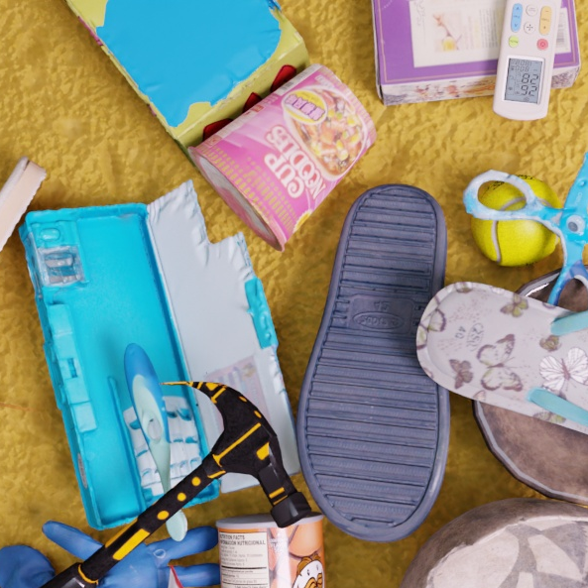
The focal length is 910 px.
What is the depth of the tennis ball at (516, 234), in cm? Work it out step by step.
Opposite edges: (472, 236), (557, 236)
Physical span across the line of sight ≈ 6.0 cm
Apparent span = 557 − 472 = 85 px
Distance = focal length × physical span ÷ apparent span = 910 × 6.0 ÷ 85 = 64.2 cm
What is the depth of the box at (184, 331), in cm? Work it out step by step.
Opposite edges: (44, 209), (123, 524)
Physical span across the line of sight ≈ 23.4 cm
Apparent span = √((123 − 44)² + (524 − 209)²) = 325 px
Distance = focal length × physical span ÷ apparent span = 910 × 23.4 ÷ 325 = 65.5 cm
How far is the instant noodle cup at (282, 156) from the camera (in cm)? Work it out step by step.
Opposite edges: (228, 206), (356, 96)
Physical span across the line of sight ≈ 12.1 cm
Apparent span = √((356 − 228)² + (206 − 96)²) = 169 px
Distance = focal length × physical span ÷ apparent span = 910 × 12.1 ÷ 169 = 65.2 cm
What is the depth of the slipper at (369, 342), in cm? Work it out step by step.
Opposite edges: (374, 187), (372, 540)
Physical span across the line of sight ≈ 25.1 cm
Apparent span = √((374 − 372)² + (540 − 187)²) = 353 px
Distance = focal length × physical span ÷ apparent span = 910 × 25.1 ÷ 353 = 64.7 cm
